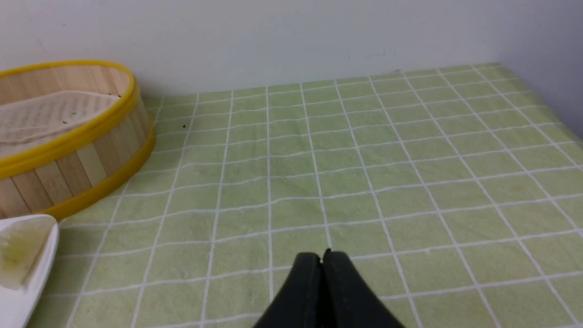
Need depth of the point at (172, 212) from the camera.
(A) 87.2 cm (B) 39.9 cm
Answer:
B
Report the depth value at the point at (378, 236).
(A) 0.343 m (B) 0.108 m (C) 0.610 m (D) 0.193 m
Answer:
A
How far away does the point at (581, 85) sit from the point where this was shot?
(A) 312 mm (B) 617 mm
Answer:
B
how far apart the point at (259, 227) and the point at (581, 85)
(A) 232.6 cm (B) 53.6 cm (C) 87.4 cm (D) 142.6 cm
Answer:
B
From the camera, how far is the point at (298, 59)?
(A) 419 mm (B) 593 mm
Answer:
B
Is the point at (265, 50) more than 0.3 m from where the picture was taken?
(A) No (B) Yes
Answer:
B
